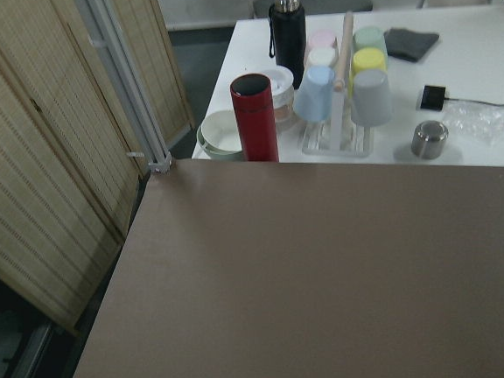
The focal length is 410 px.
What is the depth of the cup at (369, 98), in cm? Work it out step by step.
Physical span: about 6.4 cm
Edge pixels: (352, 98), (391, 98)
Span in pixels = 391 - 352 = 39 px
Distance = focal length * physical span / span in pixels = 410 * 6.4 / 39 = 67.3 cm
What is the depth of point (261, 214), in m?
0.561
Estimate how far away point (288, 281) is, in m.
0.501
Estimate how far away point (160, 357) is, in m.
0.475
